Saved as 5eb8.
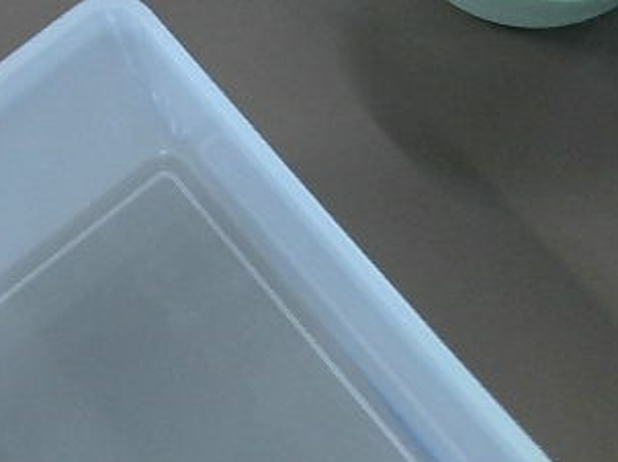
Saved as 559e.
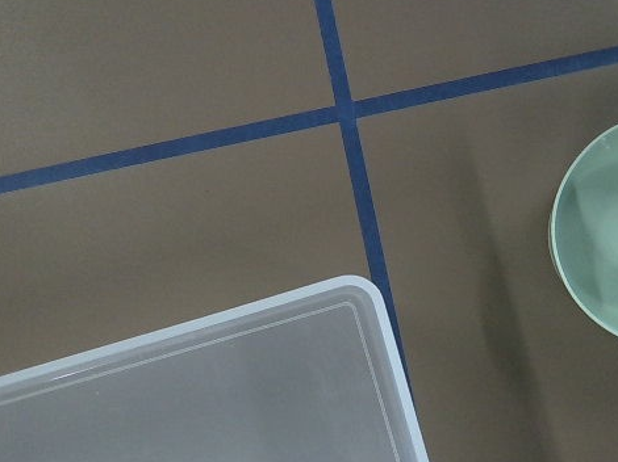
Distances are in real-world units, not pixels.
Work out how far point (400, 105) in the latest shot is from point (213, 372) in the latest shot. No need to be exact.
Roughly 188 mm in a straight line.
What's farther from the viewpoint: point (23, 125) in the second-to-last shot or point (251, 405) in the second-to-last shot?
Point (251, 405) in the second-to-last shot lies farther out.
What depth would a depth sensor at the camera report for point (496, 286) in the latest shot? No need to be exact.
344 mm.
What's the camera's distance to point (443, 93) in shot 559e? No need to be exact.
It's roughly 354 mm from the lens.
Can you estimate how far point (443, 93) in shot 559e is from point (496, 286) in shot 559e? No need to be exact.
I get 116 mm.
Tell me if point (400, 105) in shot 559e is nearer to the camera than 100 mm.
No.
